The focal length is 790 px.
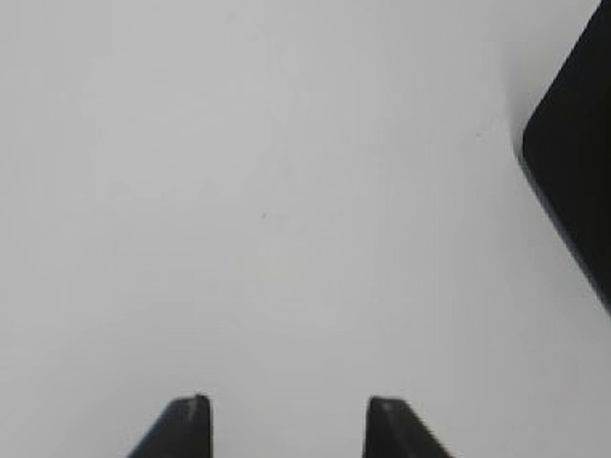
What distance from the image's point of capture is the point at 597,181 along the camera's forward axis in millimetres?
445

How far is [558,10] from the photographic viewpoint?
0.641m

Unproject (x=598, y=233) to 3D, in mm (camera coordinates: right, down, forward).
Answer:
(161, 2, 443)

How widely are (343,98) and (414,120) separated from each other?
0.051 m

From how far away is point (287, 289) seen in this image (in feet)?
1.415

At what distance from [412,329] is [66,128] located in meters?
0.255

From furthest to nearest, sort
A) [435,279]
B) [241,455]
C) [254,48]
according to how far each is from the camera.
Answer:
[254,48] > [435,279] > [241,455]

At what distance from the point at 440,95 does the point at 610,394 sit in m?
0.241

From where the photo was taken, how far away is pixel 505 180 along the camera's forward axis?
1.650 ft

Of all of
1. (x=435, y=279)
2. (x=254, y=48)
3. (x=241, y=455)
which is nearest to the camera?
(x=241, y=455)

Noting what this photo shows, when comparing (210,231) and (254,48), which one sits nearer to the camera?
(210,231)

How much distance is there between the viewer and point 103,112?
51.6 centimetres

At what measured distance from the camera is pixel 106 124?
0.509m

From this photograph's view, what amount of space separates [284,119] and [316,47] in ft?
0.279

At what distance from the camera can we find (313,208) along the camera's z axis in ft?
1.552

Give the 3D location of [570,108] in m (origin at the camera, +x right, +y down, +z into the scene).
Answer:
(0.151, -0.069, 0.462)

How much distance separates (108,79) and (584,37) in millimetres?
304

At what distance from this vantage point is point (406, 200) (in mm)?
483

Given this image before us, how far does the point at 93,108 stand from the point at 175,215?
0.112 metres

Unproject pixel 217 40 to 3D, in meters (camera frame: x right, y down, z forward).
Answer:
(-0.065, -0.138, 0.579)

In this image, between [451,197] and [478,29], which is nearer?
[451,197]

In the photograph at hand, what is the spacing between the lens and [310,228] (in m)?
0.462

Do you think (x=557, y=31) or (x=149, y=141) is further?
(x=557, y=31)
